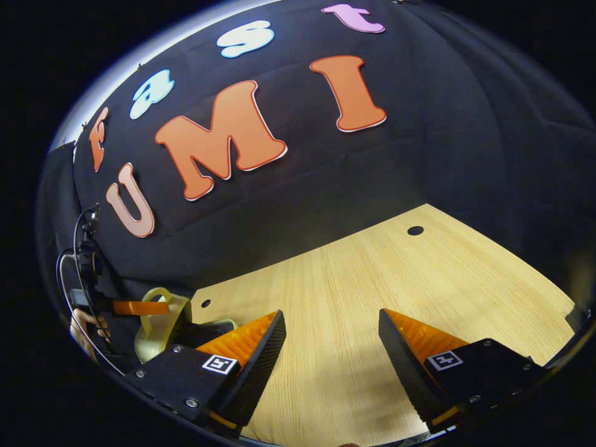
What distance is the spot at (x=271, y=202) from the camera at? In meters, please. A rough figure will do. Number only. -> 0.59
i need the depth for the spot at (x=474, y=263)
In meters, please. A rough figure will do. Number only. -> 0.32
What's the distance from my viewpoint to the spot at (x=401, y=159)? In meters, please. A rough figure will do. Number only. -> 0.54
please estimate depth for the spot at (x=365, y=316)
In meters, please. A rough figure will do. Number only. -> 0.36
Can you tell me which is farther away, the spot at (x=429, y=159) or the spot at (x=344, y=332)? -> spot at (x=429, y=159)
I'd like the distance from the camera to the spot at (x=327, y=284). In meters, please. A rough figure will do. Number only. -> 0.51
